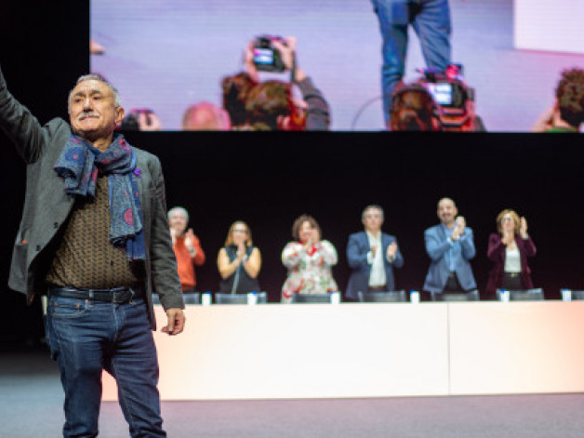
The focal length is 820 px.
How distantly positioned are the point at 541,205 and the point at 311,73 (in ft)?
7.94

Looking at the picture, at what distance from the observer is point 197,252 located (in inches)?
215

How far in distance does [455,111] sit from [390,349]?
266 cm

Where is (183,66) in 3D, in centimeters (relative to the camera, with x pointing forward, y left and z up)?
(623, 83, 117)

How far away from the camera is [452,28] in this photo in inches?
252

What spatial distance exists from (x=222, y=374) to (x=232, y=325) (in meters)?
0.26

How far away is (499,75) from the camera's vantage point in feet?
21.2

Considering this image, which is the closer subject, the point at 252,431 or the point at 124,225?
the point at 124,225

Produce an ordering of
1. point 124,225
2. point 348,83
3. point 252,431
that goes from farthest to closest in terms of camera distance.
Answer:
point 348,83 → point 252,431 → point 124,225

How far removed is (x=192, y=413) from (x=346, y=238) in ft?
11.3

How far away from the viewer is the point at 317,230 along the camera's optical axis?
5.37 metres

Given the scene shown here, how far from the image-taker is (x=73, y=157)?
5.67 feet

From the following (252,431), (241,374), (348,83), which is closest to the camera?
(252,431)

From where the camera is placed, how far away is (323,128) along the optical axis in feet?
20.9

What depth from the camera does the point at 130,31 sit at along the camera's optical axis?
20.3 ft

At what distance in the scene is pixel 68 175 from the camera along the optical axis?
1721 millimetres

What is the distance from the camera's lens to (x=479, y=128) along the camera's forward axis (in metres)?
6.47

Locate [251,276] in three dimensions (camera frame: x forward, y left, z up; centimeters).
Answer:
(550, 27, -39)

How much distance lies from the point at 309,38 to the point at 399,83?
78cm

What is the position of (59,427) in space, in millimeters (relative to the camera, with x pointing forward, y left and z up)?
(3488, 1011, -905)

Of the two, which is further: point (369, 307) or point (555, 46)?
point (555, 46)

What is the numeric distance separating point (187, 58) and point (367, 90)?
142 cm

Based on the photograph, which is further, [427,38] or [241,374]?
[427,38]
